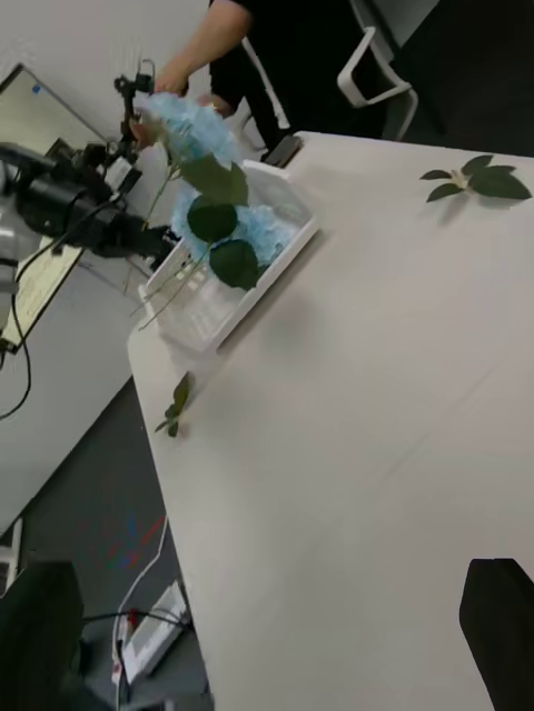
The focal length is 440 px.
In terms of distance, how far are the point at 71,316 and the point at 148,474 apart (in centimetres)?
110.6

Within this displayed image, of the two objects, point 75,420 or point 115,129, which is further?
point 75,420

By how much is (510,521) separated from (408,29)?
3.20 metres

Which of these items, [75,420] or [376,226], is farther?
[75,420]

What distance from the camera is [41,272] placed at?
2053mm

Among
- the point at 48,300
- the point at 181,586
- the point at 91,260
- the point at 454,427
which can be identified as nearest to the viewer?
the point at 454,427

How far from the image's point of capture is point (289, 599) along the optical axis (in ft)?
1.58

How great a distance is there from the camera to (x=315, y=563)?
0.48 m

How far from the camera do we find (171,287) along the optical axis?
0.99m

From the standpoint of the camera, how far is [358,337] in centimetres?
60.7

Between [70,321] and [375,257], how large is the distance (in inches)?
95.52

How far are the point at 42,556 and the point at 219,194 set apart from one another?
2.81m

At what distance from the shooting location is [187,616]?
5.055 ft

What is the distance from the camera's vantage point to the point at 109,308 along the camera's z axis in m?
2.75

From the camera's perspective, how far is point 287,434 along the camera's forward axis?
609 millimetres

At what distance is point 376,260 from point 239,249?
9.77 inches

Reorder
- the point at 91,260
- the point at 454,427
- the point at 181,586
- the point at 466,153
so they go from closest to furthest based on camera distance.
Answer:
the point at 454,427 → the point at 466,153 → the point at 181,586 → the point at 91,260

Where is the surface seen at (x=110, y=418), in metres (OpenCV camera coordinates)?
(-1.021, 0.416, 2.959)

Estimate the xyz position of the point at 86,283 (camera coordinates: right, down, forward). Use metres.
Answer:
(-1.051, -0.440, 2.617)

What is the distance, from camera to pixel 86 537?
7.961 ft

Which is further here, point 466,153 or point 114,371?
point 114,371

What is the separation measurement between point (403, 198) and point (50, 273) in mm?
1851

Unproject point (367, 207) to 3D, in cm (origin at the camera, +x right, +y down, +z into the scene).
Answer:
(18.1, -25.6, 74.4)
